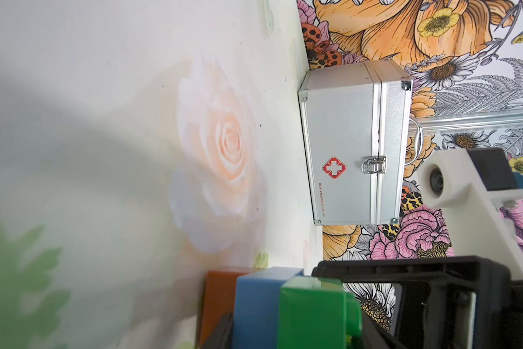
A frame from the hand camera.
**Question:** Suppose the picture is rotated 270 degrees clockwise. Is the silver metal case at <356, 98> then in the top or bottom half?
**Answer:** top

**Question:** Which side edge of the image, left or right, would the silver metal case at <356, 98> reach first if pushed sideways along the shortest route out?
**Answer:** right

